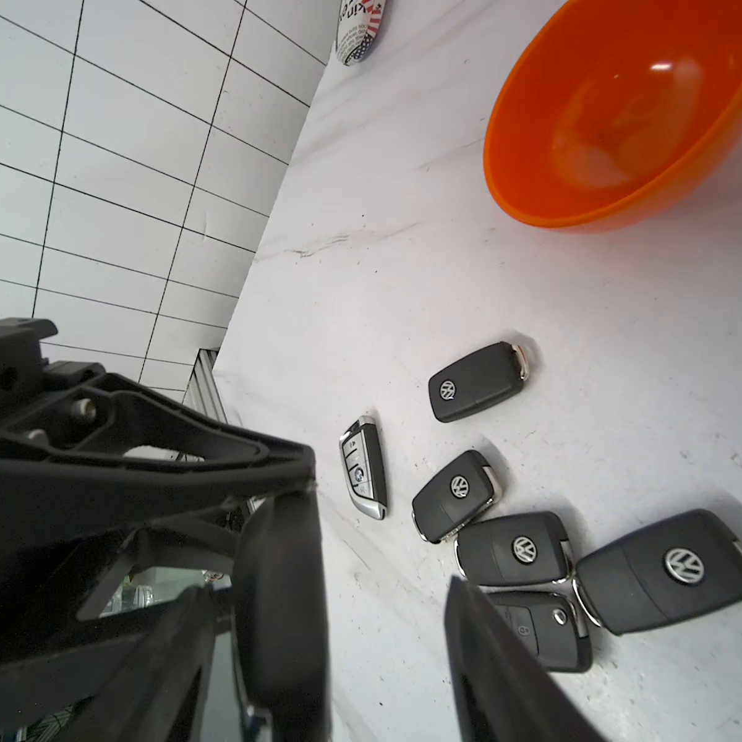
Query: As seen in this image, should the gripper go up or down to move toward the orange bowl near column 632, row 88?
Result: Up.
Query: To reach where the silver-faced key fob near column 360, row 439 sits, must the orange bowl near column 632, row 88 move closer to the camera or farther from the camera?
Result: Farther.
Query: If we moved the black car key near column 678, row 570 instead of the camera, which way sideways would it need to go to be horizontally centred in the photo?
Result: Left.
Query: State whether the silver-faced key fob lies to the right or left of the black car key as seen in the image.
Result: Left.
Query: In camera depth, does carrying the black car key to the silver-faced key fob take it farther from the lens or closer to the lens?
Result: Farther.
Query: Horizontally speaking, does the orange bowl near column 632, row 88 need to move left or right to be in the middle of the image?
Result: Left.
